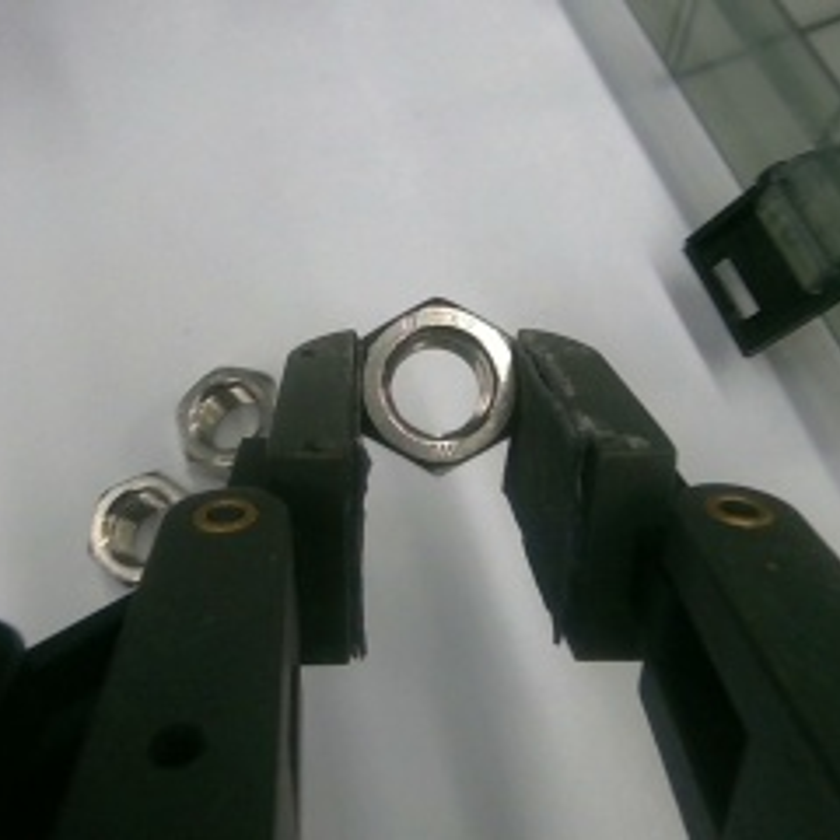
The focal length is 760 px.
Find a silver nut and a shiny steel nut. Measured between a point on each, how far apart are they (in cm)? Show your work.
Silver nut: pixel (134, 502), depth ≈ 14.9 cm
Shiny steel nut: pixel (439, 323), depth ≈ 9.6 cm
Offset in the image plane ≈ 6.2 cm
Depth offset = 14.9 − 9.6 = 5.3 cm
Distance = √(offset in the image plane² + depth offset²) = √(6.2² + 5.3²) = 8.2 cm
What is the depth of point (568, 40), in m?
0.184
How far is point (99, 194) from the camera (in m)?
0.186
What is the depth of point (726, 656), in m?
0.061
